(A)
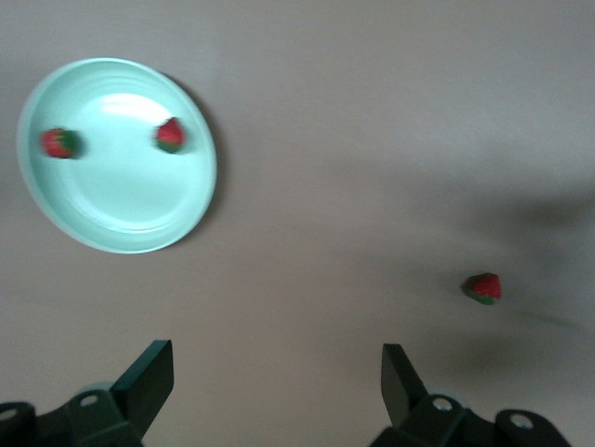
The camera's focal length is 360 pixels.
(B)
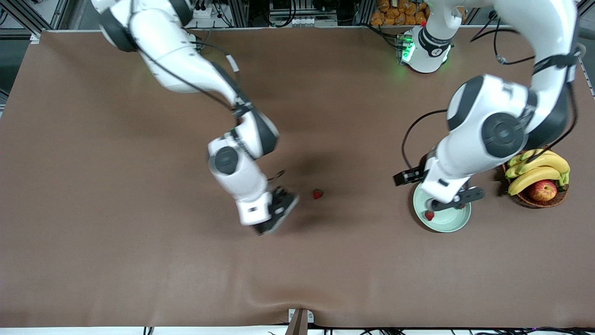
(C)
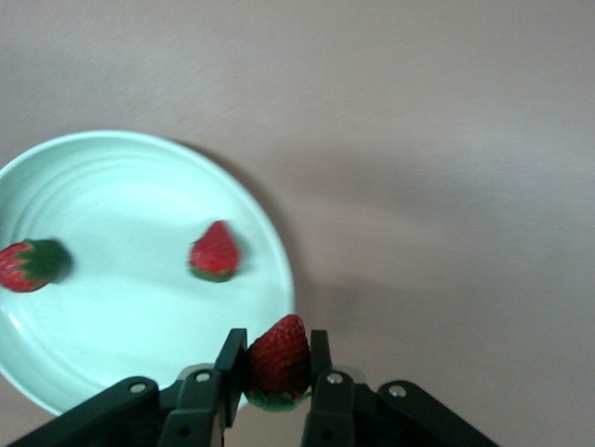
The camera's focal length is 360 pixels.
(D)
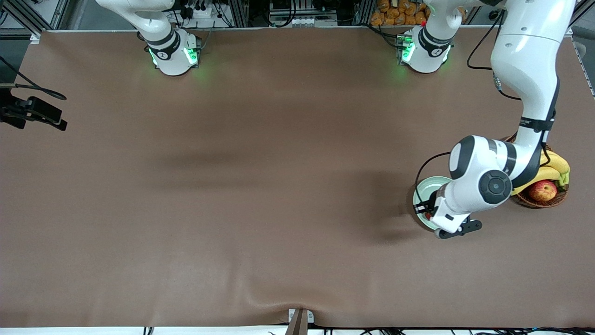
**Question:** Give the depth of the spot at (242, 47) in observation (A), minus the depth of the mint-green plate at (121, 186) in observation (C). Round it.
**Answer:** 14 centimeters.

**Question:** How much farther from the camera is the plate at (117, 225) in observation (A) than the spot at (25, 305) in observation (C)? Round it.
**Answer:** 17 centimeters.

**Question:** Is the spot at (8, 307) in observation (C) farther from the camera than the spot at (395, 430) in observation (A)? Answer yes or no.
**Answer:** Yes.

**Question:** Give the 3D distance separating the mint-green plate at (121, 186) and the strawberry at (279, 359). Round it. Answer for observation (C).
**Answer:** Approximately 15 centimeters.

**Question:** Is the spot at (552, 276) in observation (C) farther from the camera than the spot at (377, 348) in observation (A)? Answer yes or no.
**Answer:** No.

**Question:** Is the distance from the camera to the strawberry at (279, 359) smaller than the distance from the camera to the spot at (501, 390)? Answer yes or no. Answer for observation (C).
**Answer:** Yes.

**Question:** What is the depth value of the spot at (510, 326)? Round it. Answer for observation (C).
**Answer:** Approximately 25 centimeters.

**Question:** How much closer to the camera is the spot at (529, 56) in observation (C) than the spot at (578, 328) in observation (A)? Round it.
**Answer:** 24 centimeters.

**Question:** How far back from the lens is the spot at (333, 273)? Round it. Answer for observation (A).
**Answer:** Approximately 43 centimeters.

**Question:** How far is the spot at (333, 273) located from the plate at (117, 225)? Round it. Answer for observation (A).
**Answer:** Approximately 25 centimeters.

